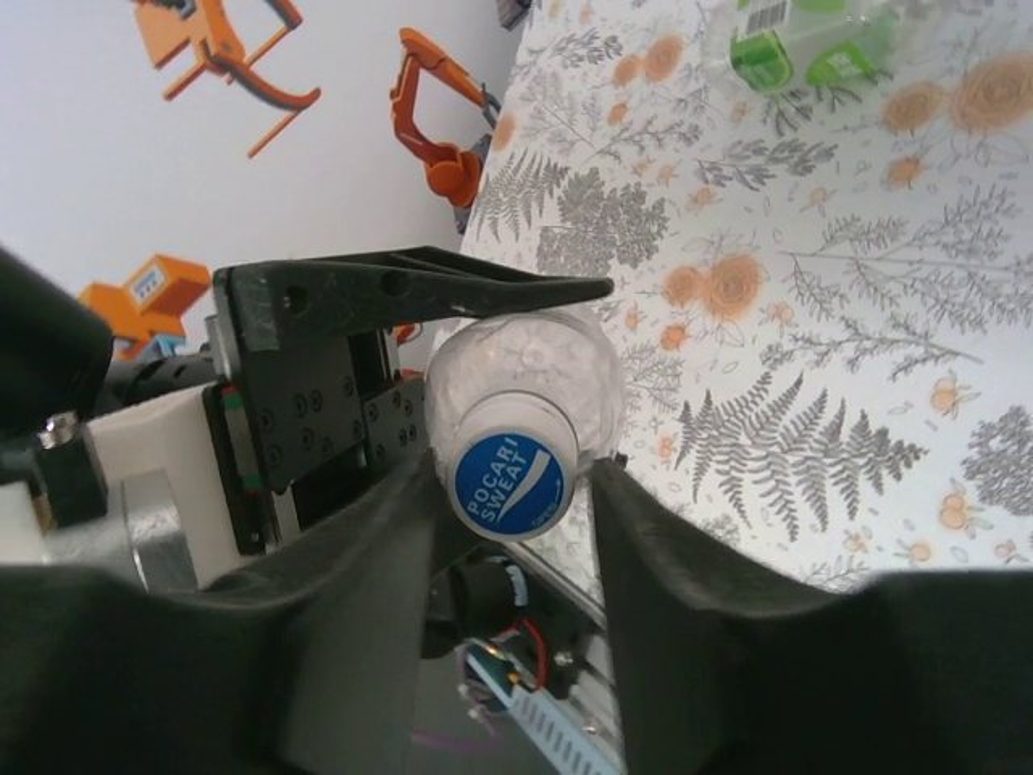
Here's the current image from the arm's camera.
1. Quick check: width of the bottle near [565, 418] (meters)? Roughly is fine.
0.06
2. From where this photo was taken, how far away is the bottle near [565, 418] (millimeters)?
155
